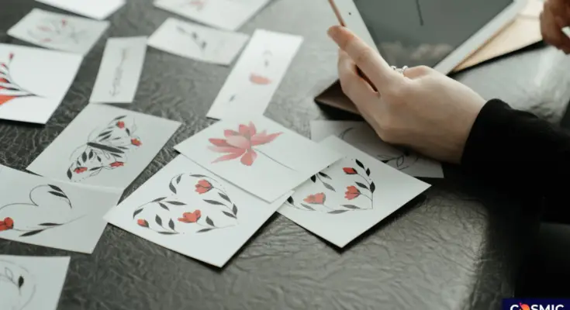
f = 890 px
Give me the depth of the white card at (x=193, y=212). Answer: 0.767 m
How long is the white card at (x=193, y=212) from one end to the other? Answer: 0.135 m
